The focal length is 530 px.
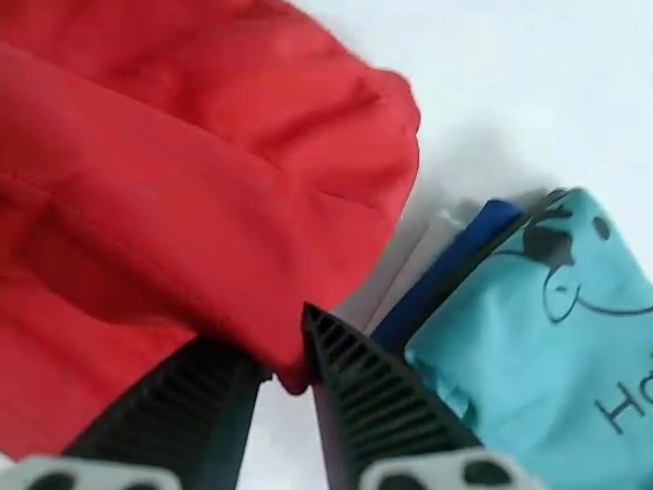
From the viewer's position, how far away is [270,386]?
0.253 metres

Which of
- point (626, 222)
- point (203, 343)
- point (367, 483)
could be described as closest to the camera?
point (367, 483)

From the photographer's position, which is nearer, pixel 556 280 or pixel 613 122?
pixel 556 280

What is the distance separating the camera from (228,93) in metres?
0.205

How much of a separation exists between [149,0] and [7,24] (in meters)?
0.053

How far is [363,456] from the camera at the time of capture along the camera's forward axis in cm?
8.3

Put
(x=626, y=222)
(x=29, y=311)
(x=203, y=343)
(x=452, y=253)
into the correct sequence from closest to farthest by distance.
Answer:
(x=203, y=343)
(x=29, y=311)
(x=452, y=253)
(x=626, y=222)

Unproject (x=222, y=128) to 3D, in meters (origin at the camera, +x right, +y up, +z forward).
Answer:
(-0.040, 0.045, 0.205)

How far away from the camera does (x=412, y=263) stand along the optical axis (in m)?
0.264

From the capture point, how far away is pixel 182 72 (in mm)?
207

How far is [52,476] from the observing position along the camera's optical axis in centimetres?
7.2

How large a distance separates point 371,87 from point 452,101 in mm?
63

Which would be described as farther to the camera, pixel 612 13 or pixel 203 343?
pixel 612 13

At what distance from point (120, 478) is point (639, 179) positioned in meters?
0.327

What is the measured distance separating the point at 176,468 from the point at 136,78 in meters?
0.170

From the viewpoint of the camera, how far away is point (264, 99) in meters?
0.209

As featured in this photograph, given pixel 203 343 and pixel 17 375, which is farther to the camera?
pixel 17 375

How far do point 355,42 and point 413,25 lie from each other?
0.108 feet

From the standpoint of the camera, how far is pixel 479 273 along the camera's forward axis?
0.709 feet

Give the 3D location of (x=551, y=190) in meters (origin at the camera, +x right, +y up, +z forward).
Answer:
(0.124, 0.030, 0.293)

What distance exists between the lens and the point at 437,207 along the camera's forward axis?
272 mm

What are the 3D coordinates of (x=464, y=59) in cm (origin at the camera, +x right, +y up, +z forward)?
(7.1, 9.5, 27.2)

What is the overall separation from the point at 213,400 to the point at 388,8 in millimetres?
221
